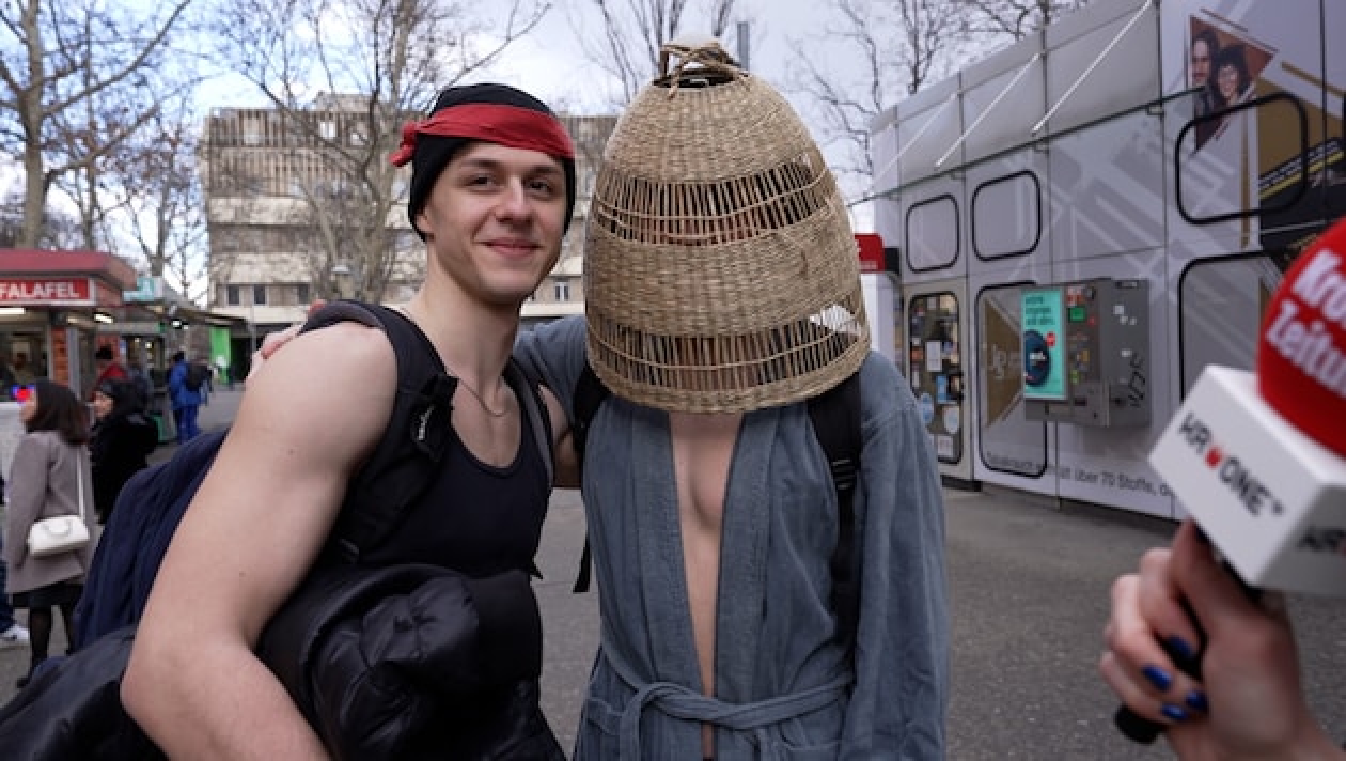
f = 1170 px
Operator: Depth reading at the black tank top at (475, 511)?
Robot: ~1.25 meters
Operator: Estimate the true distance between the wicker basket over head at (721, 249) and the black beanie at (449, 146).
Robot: ~0.34 meters
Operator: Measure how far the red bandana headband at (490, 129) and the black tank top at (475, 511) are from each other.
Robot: ~0.43 meters
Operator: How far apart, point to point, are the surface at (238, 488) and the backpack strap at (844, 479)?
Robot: ~0.62 meters
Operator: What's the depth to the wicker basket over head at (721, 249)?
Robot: ~1.26 meters
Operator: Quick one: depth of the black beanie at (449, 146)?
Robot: ~1.34 meters
